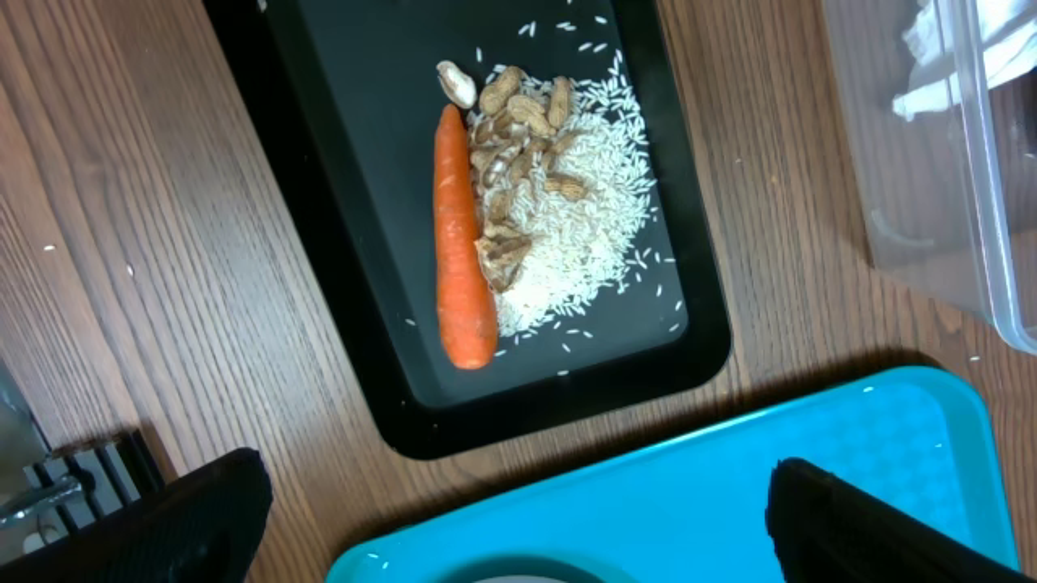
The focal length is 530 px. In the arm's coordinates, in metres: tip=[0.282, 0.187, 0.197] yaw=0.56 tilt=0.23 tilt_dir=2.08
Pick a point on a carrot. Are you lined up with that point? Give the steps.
Carrot: at (465, 308)
Where the gripper would land: (516, 281)
Offset right in the image ≈ -0.025 m
Offset up in the image ≈ -0.014 m
Image right, in the arm's axes = (cos(yaw), sin(yaw)) = (cos(0.56), sin(0.56)) = (0.847, 0.531)
Image up, in the arm's axes = (-sin(yaw), cos(yaw)) = (-0.531, 0.847)
Move = offset right × image right + offset up × image up = -0.025 × (0.847, 0.531) + (-0.014) × (-0.531, 0.847) = (-0.014, -0.025) m
Target = tip + move = (0.282, 0.187) + (-0.014, -0.025) = (0.268, 0.162) m
Distance to move = √((-0.014)² + (-0.025)²) = 0.029 m
Lined up (within 0.02 m)? 0.029 ≥ 0.02, so no
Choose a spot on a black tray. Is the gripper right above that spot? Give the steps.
Black tray: at (332, 59)
Where the gripper would land: (516, 281)
Offset right in the image ≈ -0.094 m
Offset up in the image ≈ 0.110 m
Image right, in the arm's axes = (cos(yaw), sin(yaw)) = (cos(0.56), sin(0.56)) = (0.847, 0.531)
Image up, in the arm's axes = (-sin(yaw), cos(yaw)) = (-0.531, 0.847)
Move = offset right × image right + offset up × image up = -0.094 × (0.847, 0.531) + 0.110 × (-0.531, 0.847) = (-0.138, 0.043) m
Target = tip + move = (0.282, 0.187) + (-0.138, 0.043) = (0.144, 0.230) m
Distance to move = √((-0.138)² + 0.043²) = 0.145 m
Lined up (within 0.02 m)? 0.145 ≥ 0.02, so no
